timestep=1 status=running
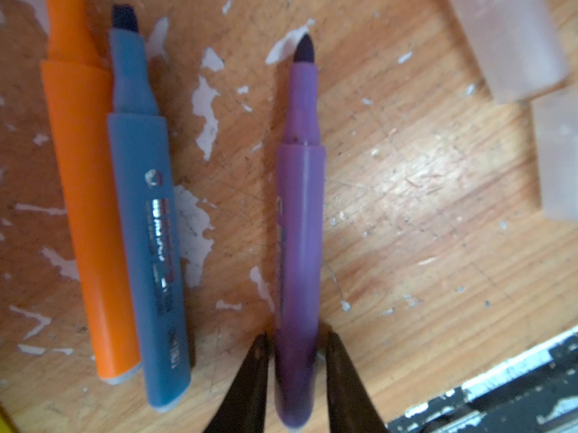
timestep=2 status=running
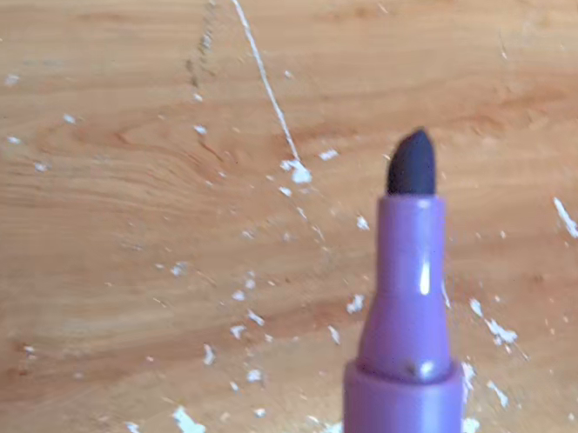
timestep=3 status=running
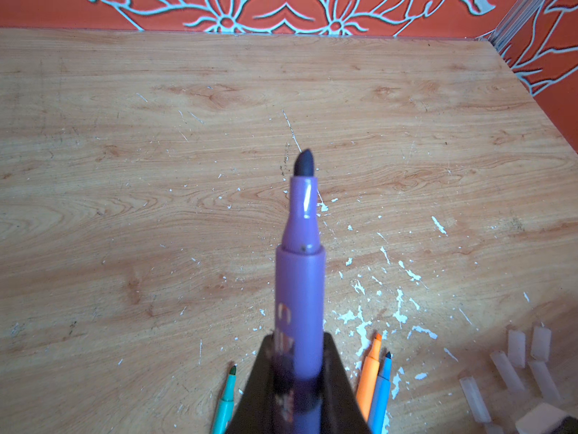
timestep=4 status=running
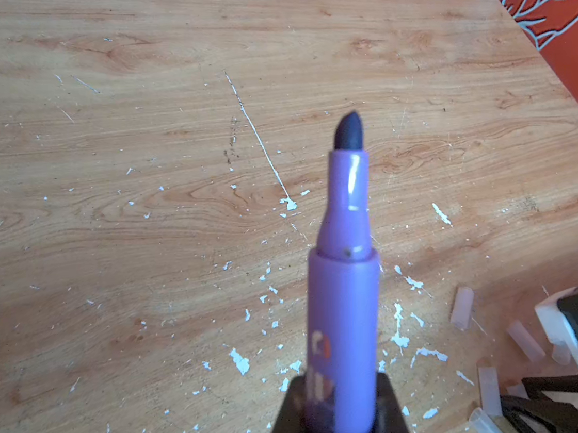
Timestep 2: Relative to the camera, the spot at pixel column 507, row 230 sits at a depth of 346 mm.
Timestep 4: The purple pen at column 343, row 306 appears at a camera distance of 67 mm.
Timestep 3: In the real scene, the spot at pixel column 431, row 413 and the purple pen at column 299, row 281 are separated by 302 mm, point to point.
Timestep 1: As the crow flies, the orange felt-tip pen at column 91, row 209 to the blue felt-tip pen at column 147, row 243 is 19 mm.
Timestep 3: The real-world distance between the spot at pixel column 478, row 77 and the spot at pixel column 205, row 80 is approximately 570 mm.
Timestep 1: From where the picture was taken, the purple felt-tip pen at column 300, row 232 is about 71 mm away.
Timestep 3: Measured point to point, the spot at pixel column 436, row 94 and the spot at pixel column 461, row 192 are 213 mm apart.
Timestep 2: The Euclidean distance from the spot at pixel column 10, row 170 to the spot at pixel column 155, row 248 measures 76 mm.
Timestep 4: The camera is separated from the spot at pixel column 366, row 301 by 68 mm.
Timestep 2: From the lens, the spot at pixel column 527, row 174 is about 363 mm away.
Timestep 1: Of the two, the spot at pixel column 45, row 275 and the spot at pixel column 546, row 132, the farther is the spot at pixel column 45, row 275.
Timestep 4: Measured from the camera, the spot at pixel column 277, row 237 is 335 mm away.
